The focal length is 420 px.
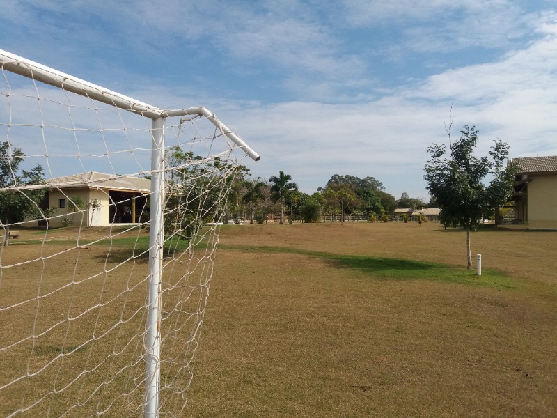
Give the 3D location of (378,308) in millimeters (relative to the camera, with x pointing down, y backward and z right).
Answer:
(1869, -7855, 1882)

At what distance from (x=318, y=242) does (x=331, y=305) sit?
1549 centimetres

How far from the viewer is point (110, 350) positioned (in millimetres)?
5289

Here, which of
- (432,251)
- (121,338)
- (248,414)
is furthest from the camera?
(432,251)

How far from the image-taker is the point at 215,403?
4.00 meters

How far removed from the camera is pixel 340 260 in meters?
15.2

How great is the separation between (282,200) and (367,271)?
29.7 meters

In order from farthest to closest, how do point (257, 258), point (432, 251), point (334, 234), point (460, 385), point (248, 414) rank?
point (334, 234), point (432, 251), point (257, 258), point (460, 385), point (248, 414)

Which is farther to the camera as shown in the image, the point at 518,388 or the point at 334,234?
the point at 334,234

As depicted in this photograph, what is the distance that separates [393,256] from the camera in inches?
668

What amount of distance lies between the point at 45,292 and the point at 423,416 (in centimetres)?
822

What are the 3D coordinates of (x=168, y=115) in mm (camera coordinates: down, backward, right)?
(-707, -3172, -839)

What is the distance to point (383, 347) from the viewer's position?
5672mm

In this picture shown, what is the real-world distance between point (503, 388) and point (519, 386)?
19 cm

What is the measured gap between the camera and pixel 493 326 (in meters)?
6.73

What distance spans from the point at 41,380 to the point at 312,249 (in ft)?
51.9

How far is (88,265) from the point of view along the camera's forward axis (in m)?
13.3

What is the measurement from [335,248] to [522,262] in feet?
26.3

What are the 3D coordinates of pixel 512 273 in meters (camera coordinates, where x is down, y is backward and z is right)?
(1.91, -12.35, 6.92)

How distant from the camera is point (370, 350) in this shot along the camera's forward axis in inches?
219

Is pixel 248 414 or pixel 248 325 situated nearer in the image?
pixel 248 414

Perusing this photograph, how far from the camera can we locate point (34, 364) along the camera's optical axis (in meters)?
4.73
